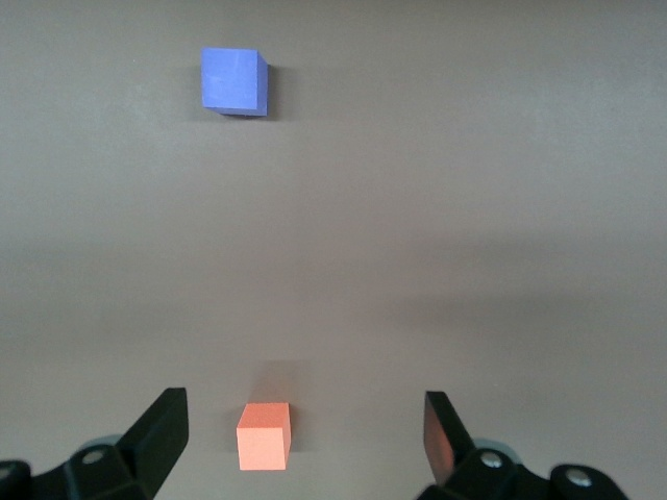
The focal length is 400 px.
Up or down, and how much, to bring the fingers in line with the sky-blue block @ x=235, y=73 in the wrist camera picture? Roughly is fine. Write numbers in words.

up: twenty-two centimetres

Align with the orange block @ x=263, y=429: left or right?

left

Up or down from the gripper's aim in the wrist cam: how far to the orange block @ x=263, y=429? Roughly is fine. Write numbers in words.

down: twenty-one centimetres

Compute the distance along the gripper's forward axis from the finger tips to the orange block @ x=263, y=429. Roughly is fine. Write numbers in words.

thirty-three centimetres

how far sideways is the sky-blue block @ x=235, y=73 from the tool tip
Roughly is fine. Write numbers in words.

left: nine centimetres

